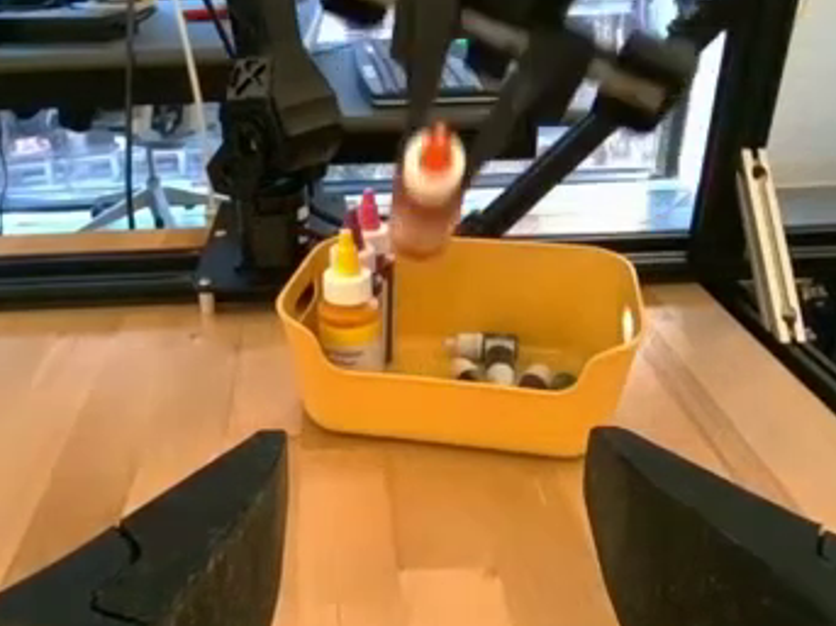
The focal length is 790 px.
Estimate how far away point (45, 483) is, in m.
0.441
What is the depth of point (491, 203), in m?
0.619
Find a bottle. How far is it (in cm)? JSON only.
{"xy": [347, 310], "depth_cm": 44.6}
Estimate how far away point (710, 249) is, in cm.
64.4
